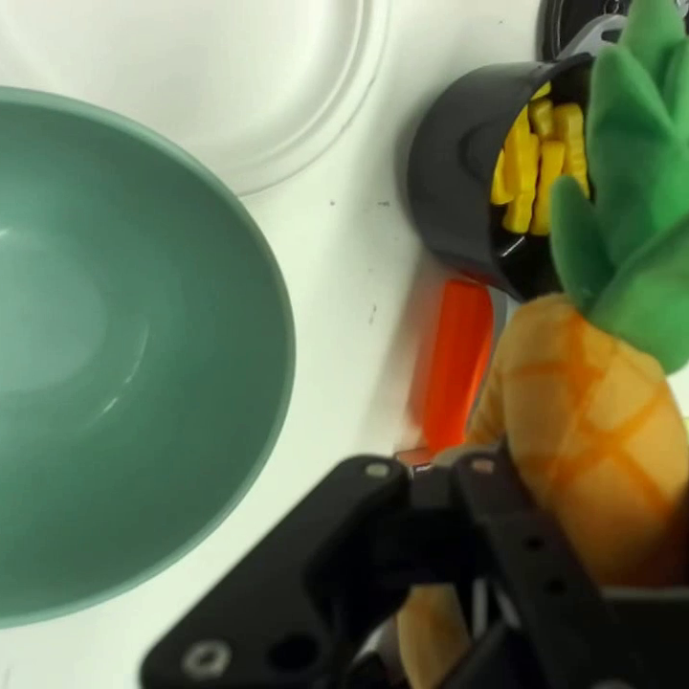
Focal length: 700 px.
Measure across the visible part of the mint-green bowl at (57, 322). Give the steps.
Actual size ~ 16.5 cm
Edge pixels: (55, 96), (55, 615)
Apparent size = 615 - 96 = 519 px
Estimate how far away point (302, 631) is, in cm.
9.2
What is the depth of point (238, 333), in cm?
26.8
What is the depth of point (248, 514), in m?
0.355
